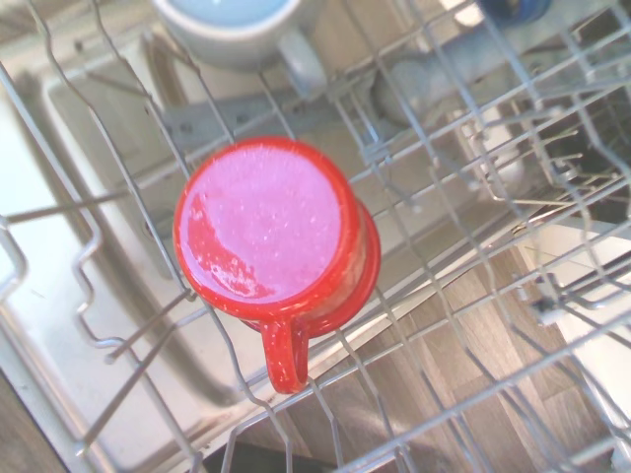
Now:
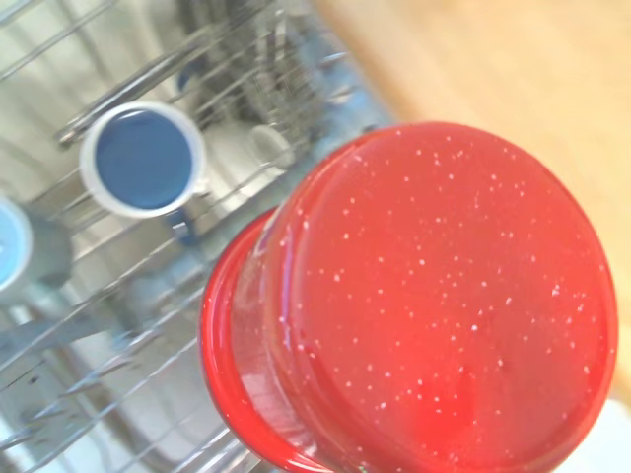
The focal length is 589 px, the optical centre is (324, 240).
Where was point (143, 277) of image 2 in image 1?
[413, 60]
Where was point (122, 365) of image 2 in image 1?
[359, 185]
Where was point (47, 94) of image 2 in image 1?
out of view
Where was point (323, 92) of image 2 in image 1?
out of view
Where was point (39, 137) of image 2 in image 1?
out of view
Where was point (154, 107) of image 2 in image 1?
out of view
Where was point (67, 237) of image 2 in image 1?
out of view
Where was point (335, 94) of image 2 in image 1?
out of view
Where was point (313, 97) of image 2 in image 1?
out of view
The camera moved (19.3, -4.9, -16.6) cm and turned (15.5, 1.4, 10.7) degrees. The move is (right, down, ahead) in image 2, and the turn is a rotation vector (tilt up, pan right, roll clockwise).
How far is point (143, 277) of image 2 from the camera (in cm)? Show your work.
Match in image 1: (413, 60)
Lens distortion: small
Without the rotation = (413, 60) rotated by (-15.5, -1.4, -10.7) degrees = (376, 213)
Shift in x = 376 − 143 = 233 px
Pixels from centre = 376 − 324 = 52 px
Depth = (focal length × move right − pixels from centre × move ahead) / shift = (589 × 19.3 − 52 × (-16.6)) / 233 = (11367.7 − (-863.2)) / 233 = 12230.9 / 233 = 52.5 cm
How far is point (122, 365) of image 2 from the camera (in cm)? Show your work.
Match in image 1: (359, 185)
Lens distortion: small
Without the rotation = (359, 185) rotated by (-15.5, -1.4, -10.7) degrees = (349, 340)
Shift in x = 349 − 122 = 227 px
Pixels from centre = 349 − 324 = 25 px
Depth = (focal length × move right − pixels from centre × move ahead) / shift = (589 × 19.3 − 25 × (-16.6)) / 227 = (11367.7 − (-415)) / 227 = 11782.7 / 227 = 51.9 cm
